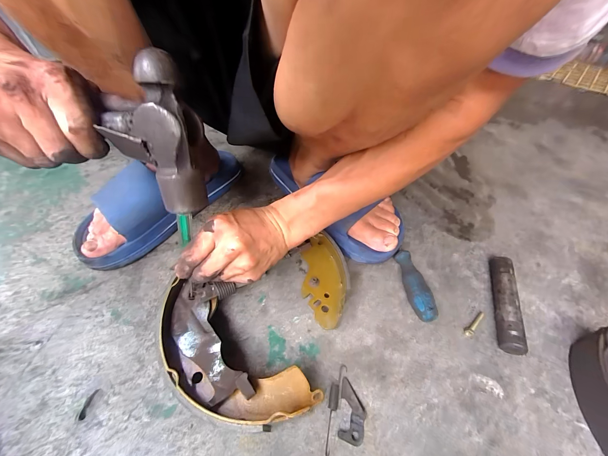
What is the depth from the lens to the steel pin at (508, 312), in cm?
32.4
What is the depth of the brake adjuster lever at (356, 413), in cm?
25.2
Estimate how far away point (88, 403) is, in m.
0.257
